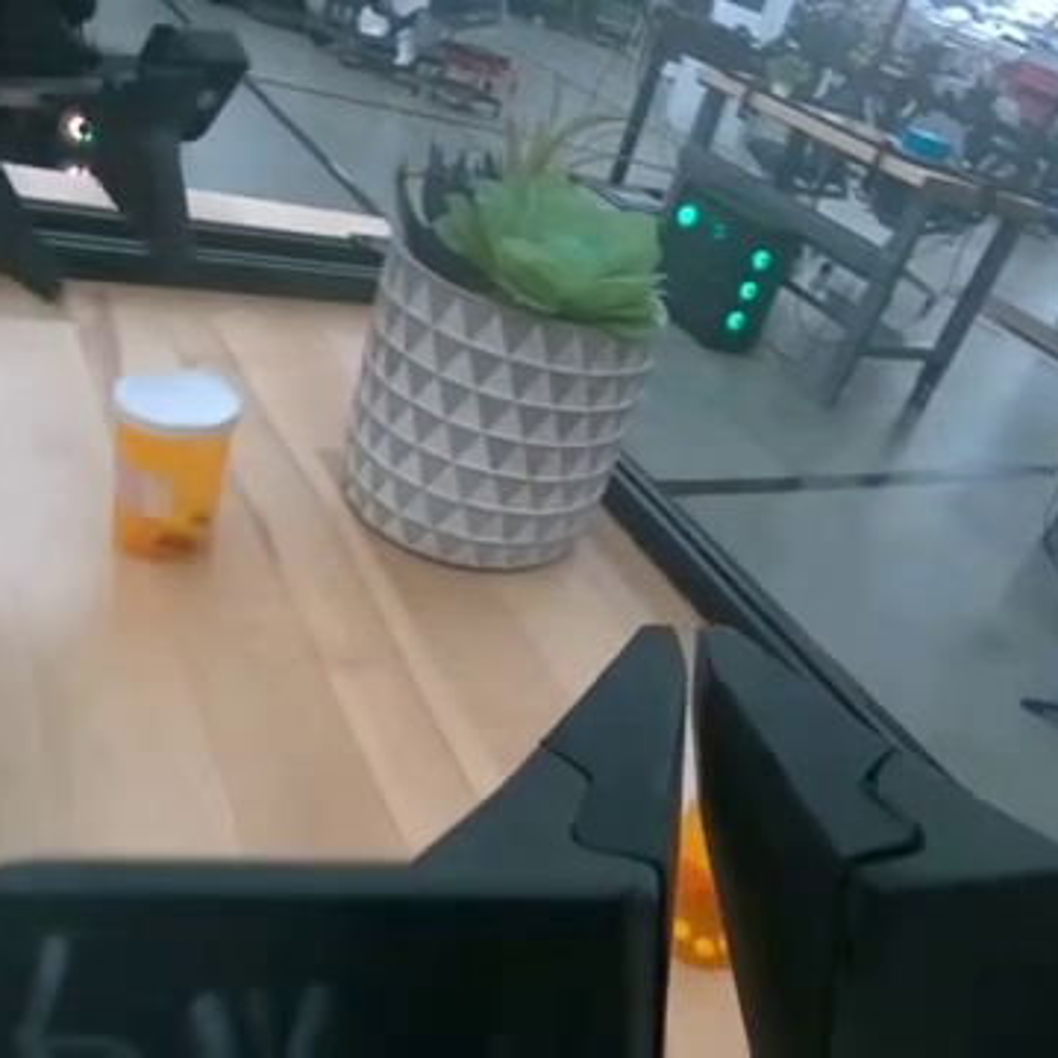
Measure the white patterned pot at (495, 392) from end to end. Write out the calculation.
True size: about 12.2 cm
Opposite edges: (360, 378), (608, 480)
Size in the image = sqrt((608 - 360)^2 + (480 - 378)^2) = 268 px
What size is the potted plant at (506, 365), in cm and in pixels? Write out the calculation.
True size: about 20.0 cm
Opposite edges: (467, 566), (554, 128)
Size in the image = sqrt((554 - 467)^2 + (566 - 128)^2) = 447 px
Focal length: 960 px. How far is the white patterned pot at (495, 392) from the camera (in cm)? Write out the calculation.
Distance from the camera = focal length * true size / size in the image = 960 * 12.2 / 268 = 43.7 cm
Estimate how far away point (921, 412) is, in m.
3.88
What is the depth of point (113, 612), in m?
0.35
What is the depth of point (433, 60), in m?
4.24
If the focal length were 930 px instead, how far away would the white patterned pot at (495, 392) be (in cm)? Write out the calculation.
Distance from the camera = focal length * true size / size in the image = 930 * 12.2 / 268 = 42.3 cm
